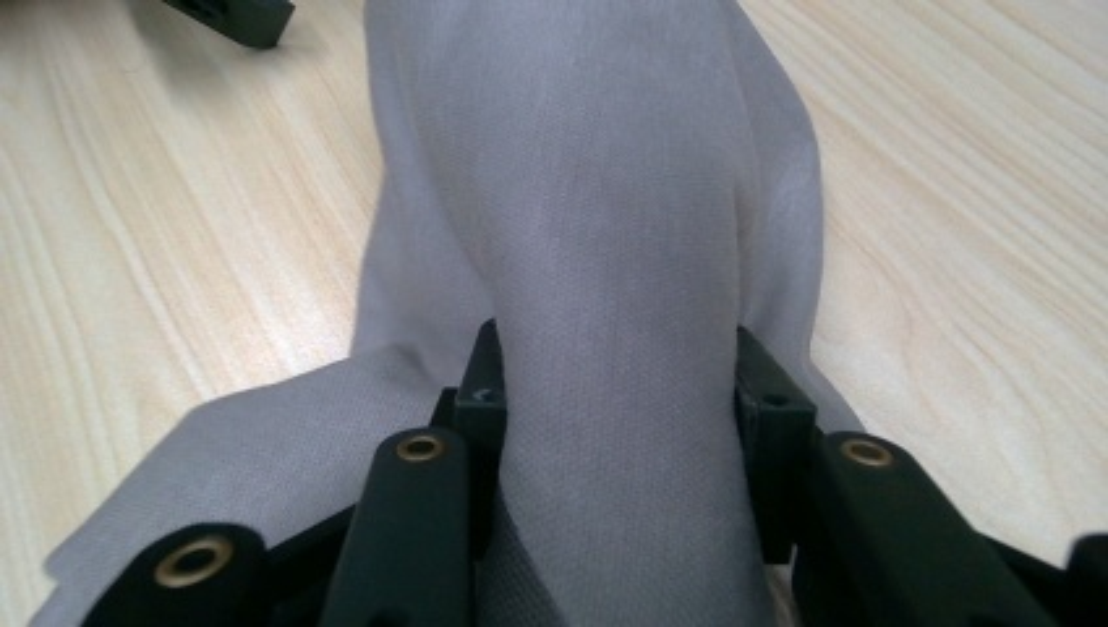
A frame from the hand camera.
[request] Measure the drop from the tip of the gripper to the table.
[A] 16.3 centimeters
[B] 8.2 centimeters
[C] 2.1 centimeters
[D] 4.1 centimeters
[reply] D
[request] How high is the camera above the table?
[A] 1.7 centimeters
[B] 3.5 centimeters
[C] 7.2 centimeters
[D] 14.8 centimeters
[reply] D
